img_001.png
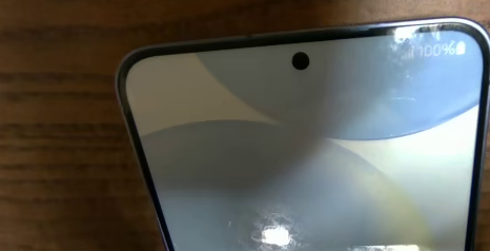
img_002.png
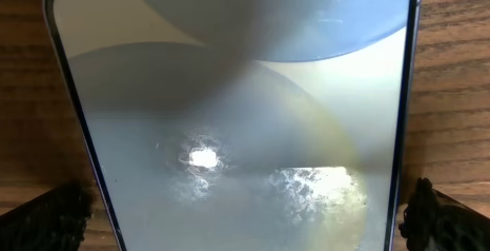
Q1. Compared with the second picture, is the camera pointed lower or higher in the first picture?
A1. higher

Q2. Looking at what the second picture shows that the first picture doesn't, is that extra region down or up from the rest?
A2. down

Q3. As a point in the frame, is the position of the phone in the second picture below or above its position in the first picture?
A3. above

